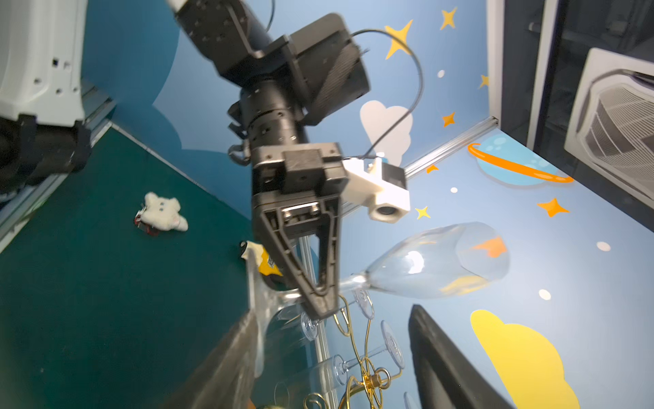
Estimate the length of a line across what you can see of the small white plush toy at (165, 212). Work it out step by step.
Actual size ~ 6.6 cm
Edge pixels: (161, 230), (169, 199)
Apparent size = sqrt((169 - 161)**2 + (230 - 199)**2) = 32 px
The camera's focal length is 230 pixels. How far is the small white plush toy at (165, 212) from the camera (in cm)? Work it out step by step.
Distance from the camera = focal length * actual size / apparent size = 230 * 6.6 / 32 = 47.4 cm
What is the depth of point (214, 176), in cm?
72.2
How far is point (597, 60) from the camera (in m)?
1.595
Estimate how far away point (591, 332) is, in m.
0.488
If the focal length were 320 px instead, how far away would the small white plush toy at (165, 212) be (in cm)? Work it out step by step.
Distance from the camera = focal length * actual size / apparent size = 320 * 6.6 / 32 = 66.0 cm
